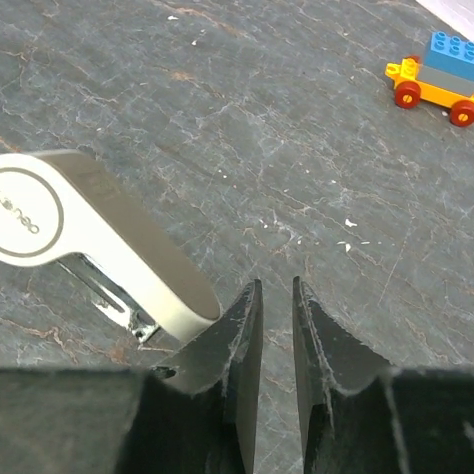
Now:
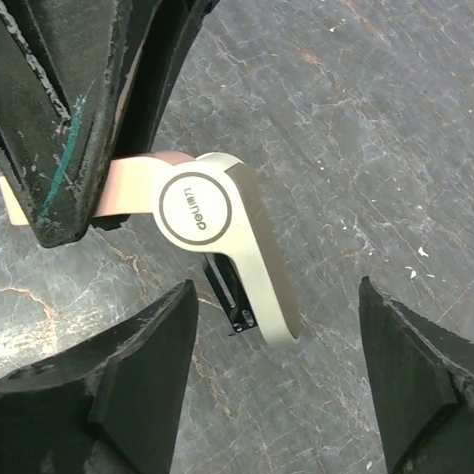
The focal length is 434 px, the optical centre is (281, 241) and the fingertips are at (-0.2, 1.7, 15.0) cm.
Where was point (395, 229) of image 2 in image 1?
[316, 210]
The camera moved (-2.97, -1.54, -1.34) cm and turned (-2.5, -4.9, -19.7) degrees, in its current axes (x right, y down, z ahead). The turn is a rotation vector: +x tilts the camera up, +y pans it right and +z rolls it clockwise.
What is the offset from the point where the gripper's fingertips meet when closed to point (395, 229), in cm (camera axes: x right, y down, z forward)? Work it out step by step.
Same point in image 1: (316, 210)
Lens distortion: small
Corrected for the turn = (316, 210) rotated by (2.5, 4.9, 19.7) degrees = (365, 211)
Parallax in x = 365 - 395 = -30 px
Pixels from centre = 365 - 281 = 84 px
Depth = (focal length * move right - pixels from centre * move ahead) / parallax = (434 * (-2.97) - 84 * (-1.34)) / (-30) = (-1288.98 - (-112.56)) / (-30) = -1176.42 / (-30) = 39.2 cm
Right of the camera = (x - centre x) * depth / focal length = (395 - 281) * 39.2 / 434 = 10.3 cm
Down from the camera = (y - centre y) * depth / focal length = (229 - 241) * 39.2 / 434 = -1.1 cm
From the fingertips = (right, down, depth) - fingertips = (10.3, -1.1, 39.2) - (-0.2, 1.7, 15.0) = (10.5, -2.8, 24.2) cm
Between the fingers? no
